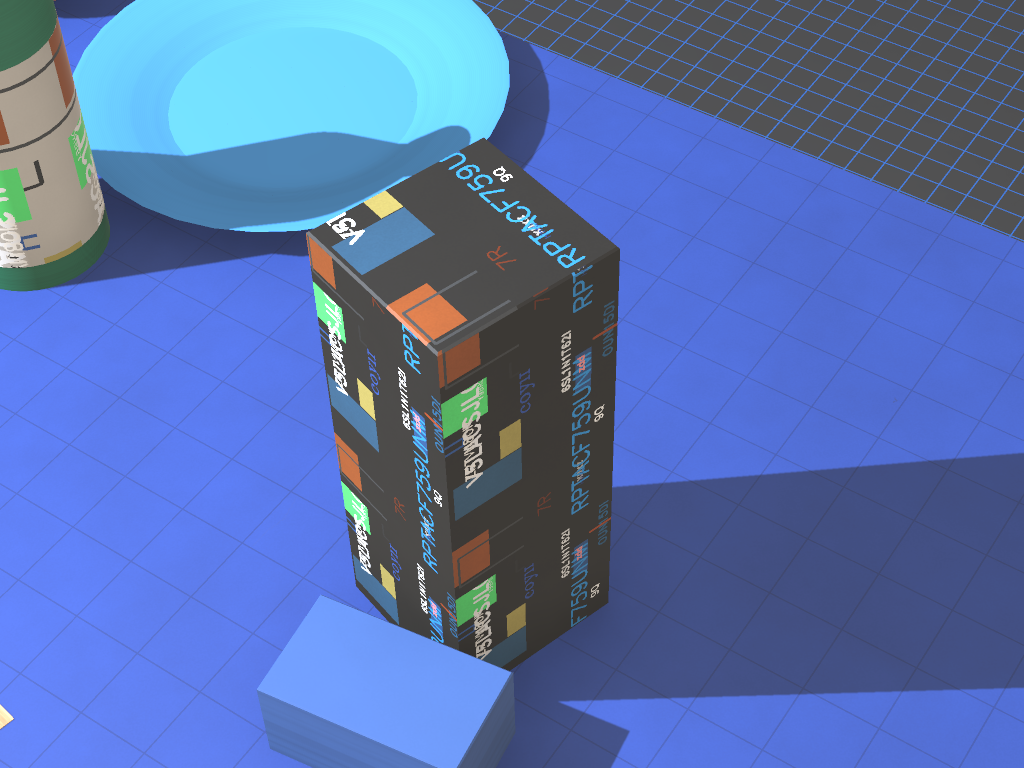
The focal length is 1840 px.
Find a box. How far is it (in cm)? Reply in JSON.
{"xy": [472, 402], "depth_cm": 56.9}
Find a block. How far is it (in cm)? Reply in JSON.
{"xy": [383, 697], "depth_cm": 64.1}
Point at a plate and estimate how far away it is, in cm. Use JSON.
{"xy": [284, 103], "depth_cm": 91.3}
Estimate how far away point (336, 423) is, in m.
0.65
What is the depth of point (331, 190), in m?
0.86
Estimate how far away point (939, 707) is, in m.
0.68
